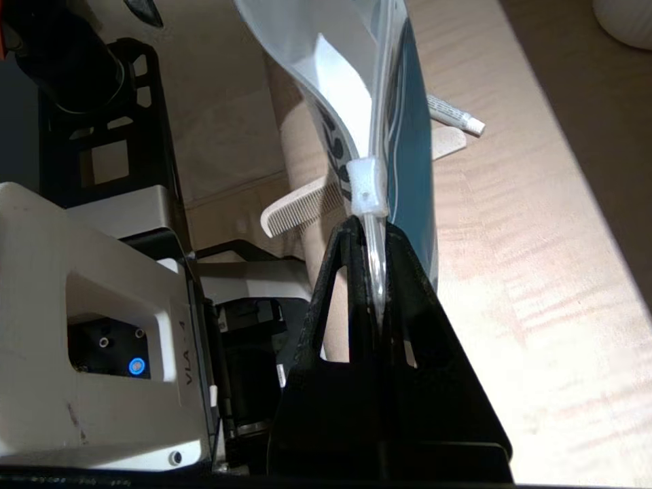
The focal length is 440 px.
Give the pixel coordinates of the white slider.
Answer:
(366, 185)

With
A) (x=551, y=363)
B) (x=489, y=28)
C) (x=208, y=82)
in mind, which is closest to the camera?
(x=551, y=363)

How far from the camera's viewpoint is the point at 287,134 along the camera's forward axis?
1.192 ft

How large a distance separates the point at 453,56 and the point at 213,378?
0.38m

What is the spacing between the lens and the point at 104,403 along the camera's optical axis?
261 mm

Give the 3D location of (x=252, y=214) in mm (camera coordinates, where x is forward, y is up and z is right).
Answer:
(1247, 85, -210)

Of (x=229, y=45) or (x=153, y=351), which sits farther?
(x=229, y=45)

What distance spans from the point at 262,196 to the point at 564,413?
3.549 ft

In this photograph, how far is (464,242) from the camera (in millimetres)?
303

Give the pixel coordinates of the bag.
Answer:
(361, 81)

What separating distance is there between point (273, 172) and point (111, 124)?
2.536 feet

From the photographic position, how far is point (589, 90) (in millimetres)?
325

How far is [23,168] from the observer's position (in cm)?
101.2

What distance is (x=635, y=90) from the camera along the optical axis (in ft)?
1.05

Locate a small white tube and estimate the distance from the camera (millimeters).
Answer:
(457, 118), 324 millimeters

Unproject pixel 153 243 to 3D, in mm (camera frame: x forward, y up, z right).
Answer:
(458, 1, -182)

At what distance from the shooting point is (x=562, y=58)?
33.7 centimetres

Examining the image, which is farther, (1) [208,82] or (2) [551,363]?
(1) [208,82]

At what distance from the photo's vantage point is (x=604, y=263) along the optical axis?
283mm

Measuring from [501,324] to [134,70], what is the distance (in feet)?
1.69
